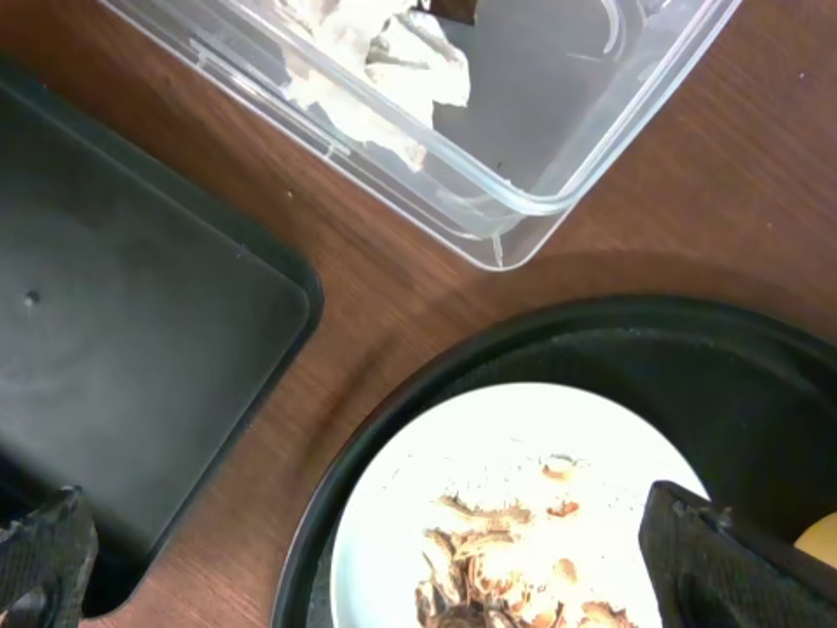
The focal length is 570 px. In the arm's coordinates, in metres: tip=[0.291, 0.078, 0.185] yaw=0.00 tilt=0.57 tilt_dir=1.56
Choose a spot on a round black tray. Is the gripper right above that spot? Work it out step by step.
Round black tray: pixel (799, 436)
Spot straight below the gripper: (367, 427)
Gap right in the image ≈ 0.222 m
Gap up in the image ≈ -0.005 m
Image right, in the arm's axes = (cos(yaw), sin(yaw)) = (cos(0.00), sin(0.00)) = (1.000, 0.000)
Image up, in the arm's axes = (-sin(yaw), cos(yaw)) = (0.000, 1.000)
Move = gap right × image right + gap up × image up = 0.222 × (1.000, 0.000) + (-0.005) × (0.000, 1.000) = (0.222, -0.005) m
New position = tip + move = (0.291, 0.078) + (0.222, -0.005) = (0.513, 0.073) m
Distance to move = √(0.222² + (-0.005)²) = 0.222 m
Lined up (within 0.02 m)? 0.222 ≥ 0.02, so no
